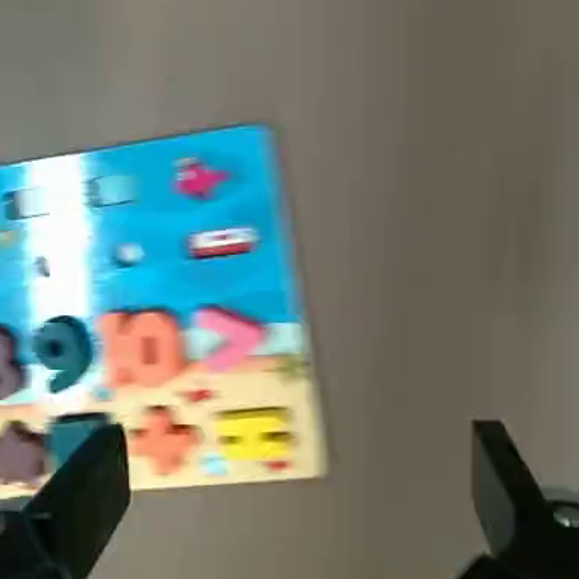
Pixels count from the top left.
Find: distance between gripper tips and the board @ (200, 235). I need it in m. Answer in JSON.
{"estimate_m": 0.144}
